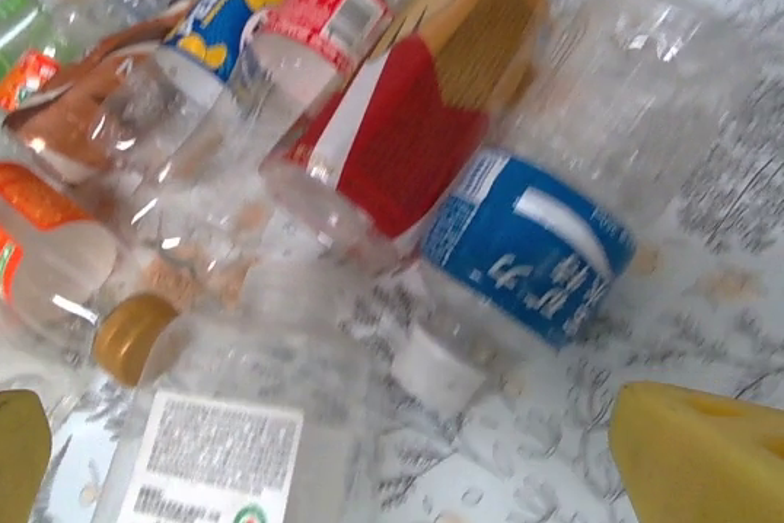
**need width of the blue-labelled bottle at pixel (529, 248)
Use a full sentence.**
The blue-labelled bottle at pixel (529, 248) is approximately 6 cm in width.

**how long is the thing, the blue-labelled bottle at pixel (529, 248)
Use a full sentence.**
The actual length of the blue-labelled bottle at pixel (529, 248) is close to 16 cm.

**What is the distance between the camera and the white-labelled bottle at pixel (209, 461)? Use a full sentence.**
The depth at the white-labelled bottle at pixel (209, 461) is 19 cm.

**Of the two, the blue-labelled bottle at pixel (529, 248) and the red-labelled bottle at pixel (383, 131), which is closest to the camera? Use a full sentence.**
Checking the blue-labelled bottle at pixel (529, 248) against the red-labelled bottle at pixel (383, 131), the one with less depth is the blue-labelled bottle.

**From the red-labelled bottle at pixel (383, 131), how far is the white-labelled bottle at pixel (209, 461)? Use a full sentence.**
The Euclidean distance from the red-labelled bottle at pixel (383, 131) to the white-labelled bottle at pixel (209, 461) measures 13 cm.

